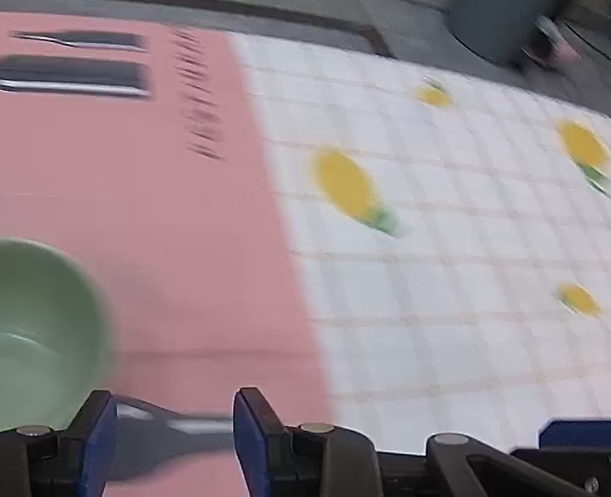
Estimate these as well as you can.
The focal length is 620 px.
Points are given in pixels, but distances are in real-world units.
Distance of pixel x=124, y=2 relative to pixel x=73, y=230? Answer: 104.4 centimetres
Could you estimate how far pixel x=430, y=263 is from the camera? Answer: 43.5 centimetres
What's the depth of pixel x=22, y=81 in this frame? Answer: 39.1 centimetres
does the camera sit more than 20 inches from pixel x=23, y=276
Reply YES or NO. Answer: NO
